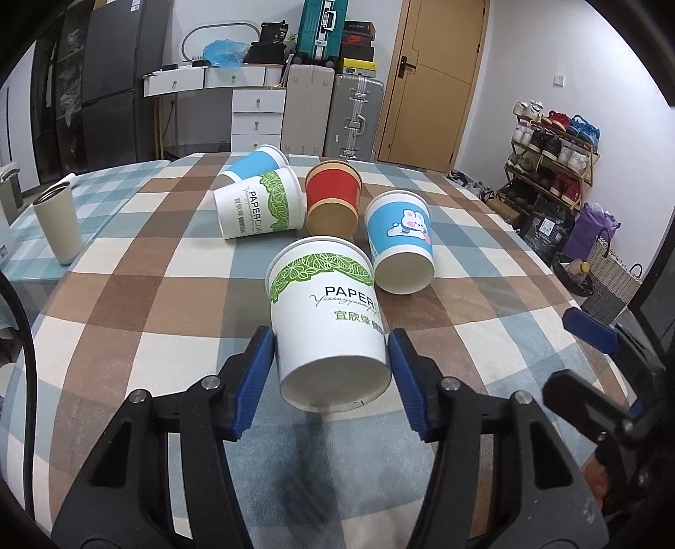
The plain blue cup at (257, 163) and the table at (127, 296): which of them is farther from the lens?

plain blue cup

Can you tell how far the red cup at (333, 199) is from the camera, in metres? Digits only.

0.253

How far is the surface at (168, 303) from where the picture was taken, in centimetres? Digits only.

18.2

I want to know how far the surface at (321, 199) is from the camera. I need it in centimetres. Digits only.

26.3

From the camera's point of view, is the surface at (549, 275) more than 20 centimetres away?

Yes

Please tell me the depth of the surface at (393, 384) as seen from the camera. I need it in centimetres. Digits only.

16.1

